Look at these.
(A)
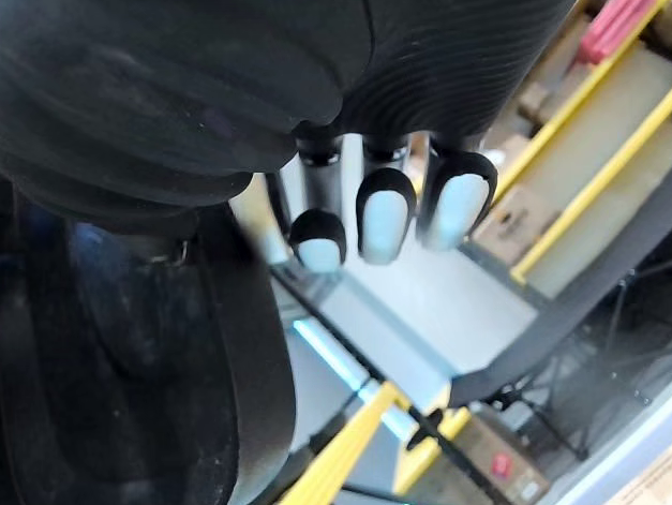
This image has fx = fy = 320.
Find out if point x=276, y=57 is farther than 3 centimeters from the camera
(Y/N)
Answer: Y
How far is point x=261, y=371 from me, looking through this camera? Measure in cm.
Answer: 11.2
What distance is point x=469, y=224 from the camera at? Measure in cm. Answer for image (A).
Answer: 10.6
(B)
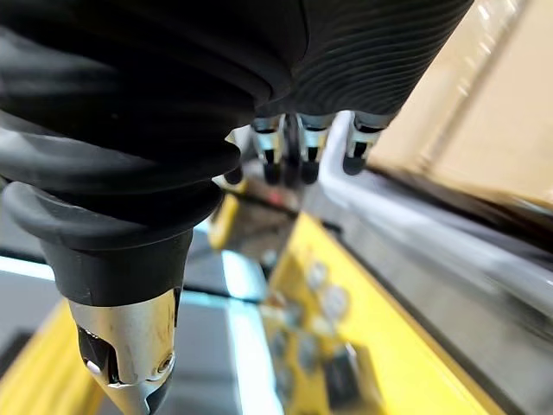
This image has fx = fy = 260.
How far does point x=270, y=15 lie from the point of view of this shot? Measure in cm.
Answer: 4.6
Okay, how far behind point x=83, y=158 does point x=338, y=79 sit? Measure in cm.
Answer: 2.7
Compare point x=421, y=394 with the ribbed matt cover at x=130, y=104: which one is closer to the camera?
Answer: ribbed matt cover at x=130, y=104
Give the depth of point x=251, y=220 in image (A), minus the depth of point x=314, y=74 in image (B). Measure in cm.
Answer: 3.4
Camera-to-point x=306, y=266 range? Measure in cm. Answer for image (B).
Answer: 80.9
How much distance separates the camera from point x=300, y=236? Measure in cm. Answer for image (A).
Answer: 10.8
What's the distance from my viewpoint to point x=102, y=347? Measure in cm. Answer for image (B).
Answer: 6.9
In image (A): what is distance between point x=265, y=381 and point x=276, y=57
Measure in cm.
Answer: 10.2
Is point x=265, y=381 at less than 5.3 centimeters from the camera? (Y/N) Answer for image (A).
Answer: N
